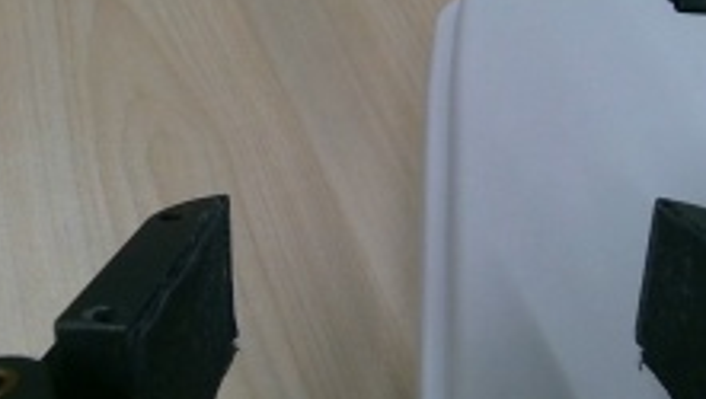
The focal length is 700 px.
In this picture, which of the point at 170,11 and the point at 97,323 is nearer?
the point at 97,323

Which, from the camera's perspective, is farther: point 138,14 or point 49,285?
point 138,14

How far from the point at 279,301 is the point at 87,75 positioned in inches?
3.34

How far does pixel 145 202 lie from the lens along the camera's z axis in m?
0.173

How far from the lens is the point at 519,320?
0.132 metres

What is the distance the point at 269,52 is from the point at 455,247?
0.085m

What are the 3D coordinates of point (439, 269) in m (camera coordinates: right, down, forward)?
(0.018, 0.015, 0.146)

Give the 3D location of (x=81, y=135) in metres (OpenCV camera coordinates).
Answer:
(-0.070, -0.017, 0.182)

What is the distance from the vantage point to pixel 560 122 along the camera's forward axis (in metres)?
0.151

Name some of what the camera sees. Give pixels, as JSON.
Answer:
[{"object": "white lid", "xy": [653, 205]}]

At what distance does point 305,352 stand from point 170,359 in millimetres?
83

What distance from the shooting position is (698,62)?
0.156m

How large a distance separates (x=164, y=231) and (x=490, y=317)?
0.228 ft

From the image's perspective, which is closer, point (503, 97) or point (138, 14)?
point (503, 97)

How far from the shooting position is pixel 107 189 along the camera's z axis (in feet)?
0.574

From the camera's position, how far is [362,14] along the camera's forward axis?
0.655 feet

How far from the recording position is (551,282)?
0.443 feet

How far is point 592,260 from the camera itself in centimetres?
13.6
